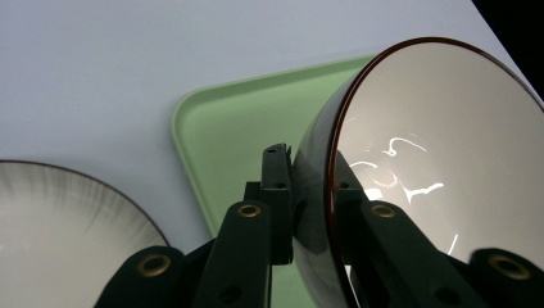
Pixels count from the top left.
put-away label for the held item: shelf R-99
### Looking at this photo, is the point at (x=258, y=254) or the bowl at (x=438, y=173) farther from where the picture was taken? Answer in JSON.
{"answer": "bowl at (x=438, y=173)"}

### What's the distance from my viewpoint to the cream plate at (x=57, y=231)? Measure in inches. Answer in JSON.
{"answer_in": 8.1}

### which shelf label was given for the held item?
it's labelled for shelf R-99.

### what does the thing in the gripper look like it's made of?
glazed ceramic, by the look of it

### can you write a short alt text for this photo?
a black gripper pinching the rim of a shiny bowl above a green tray on a pale surface.

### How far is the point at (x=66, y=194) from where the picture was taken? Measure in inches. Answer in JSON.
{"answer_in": 8.2}

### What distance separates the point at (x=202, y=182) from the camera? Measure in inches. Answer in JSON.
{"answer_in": 10.2}

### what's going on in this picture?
a dark gripper is holding a pale bowl with a brown rim by its edge over a light green tray, with another pale round dish off to the left.

